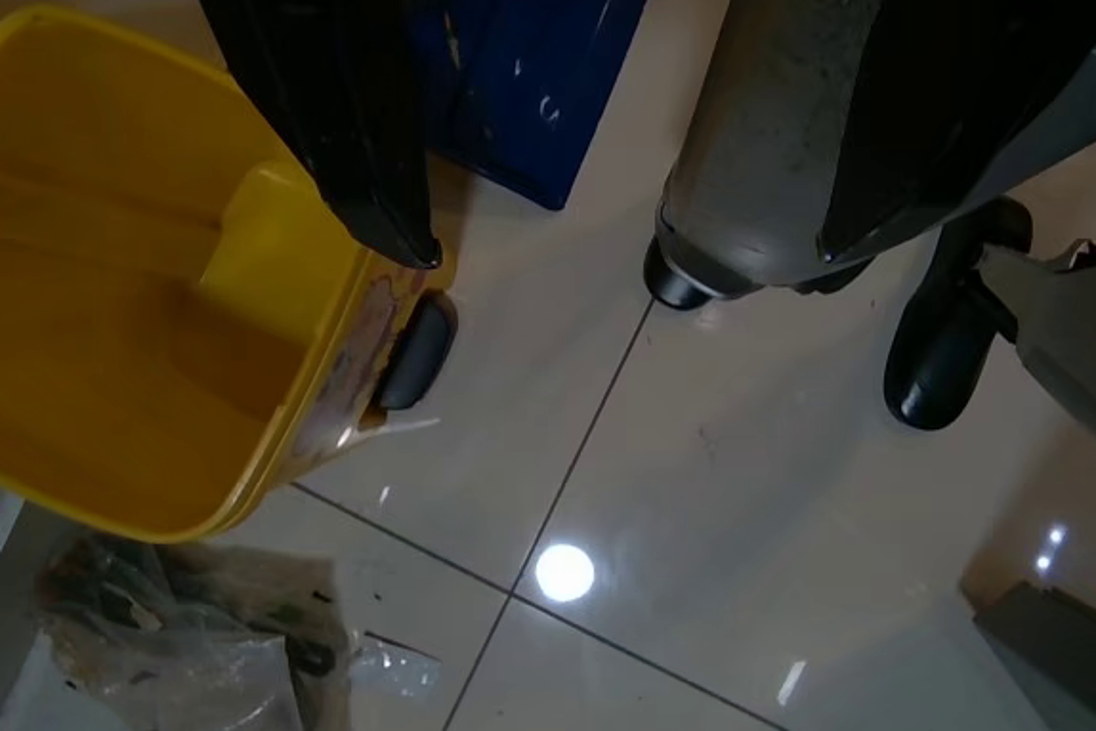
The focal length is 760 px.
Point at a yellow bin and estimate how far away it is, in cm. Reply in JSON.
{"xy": [176, 331], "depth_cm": 62.2}
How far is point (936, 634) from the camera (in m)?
0.65
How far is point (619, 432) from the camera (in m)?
0.66
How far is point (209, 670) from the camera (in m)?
0.57
